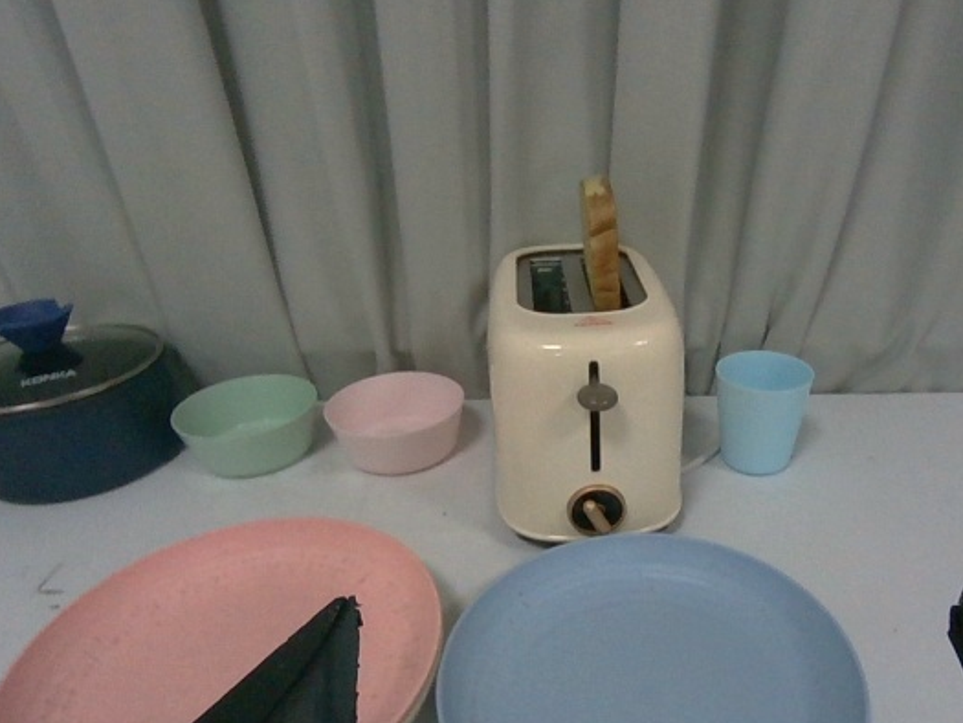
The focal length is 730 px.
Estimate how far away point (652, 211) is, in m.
0.59
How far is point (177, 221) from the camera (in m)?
0.61
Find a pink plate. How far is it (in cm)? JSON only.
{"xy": [160, 639], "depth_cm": 44.3}
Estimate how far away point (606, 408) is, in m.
0.43
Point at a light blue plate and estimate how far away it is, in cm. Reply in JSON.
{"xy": [653, 703], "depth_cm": 39.8}
